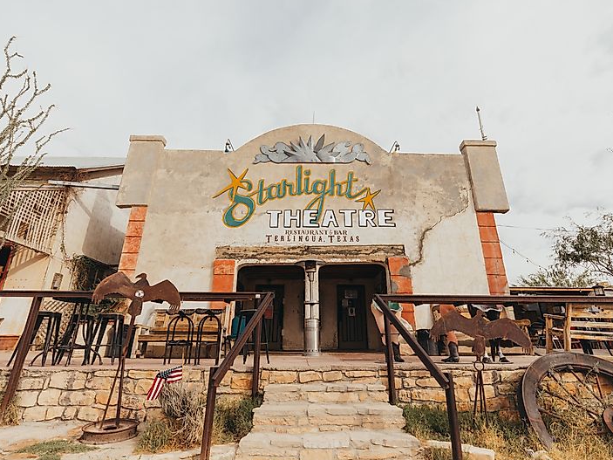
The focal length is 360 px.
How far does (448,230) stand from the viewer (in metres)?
8.47

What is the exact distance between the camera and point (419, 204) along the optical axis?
8744 mm

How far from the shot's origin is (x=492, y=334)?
13.8 feet

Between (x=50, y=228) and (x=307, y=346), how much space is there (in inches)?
313

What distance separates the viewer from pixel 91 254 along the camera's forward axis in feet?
36.7

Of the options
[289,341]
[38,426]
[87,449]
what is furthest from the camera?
[289,341]

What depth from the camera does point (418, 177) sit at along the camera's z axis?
9.03 meters

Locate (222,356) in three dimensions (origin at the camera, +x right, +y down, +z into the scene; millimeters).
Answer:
(-1411, 2137, 6217)

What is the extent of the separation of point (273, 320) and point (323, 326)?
1.55 metres

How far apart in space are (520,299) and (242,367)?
3522 millimetres

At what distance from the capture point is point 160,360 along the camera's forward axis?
608cm

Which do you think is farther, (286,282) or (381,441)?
(286,282)

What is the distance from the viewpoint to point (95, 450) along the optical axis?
125 inches

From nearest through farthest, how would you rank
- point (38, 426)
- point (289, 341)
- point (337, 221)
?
point (38, 426), point (337, 221), point (289, 341)

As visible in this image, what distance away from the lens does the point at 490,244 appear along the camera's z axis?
327 inches

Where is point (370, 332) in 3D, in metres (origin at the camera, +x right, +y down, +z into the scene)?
(1.93, 3.10, 11.04)

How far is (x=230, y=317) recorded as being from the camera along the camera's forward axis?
21.6ft

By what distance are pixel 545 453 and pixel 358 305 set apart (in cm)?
814

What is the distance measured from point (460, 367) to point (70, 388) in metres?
4.72

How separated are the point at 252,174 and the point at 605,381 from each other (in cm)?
755

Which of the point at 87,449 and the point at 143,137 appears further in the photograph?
the point at 143,137

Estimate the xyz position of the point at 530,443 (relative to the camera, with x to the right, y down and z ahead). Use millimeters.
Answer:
(2219, 2111, 3615)

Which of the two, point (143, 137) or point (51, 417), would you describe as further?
point (143, 137)
